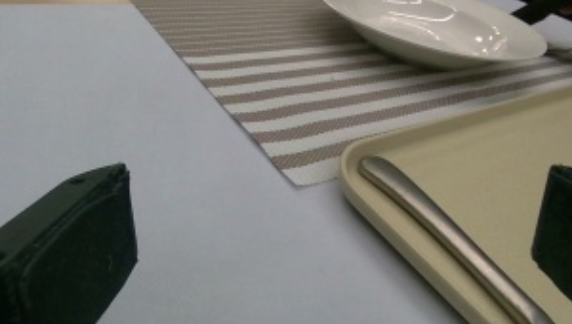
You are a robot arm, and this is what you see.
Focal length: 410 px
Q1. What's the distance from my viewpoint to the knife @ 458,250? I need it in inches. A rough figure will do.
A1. 7in.

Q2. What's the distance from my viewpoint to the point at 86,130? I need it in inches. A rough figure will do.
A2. 8in.

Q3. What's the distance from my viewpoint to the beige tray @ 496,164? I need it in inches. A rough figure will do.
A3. 10in.

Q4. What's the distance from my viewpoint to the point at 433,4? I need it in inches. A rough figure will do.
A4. 18in.

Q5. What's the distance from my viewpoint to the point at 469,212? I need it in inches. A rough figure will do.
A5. 8in.

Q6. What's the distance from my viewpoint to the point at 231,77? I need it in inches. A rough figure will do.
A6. 11in.

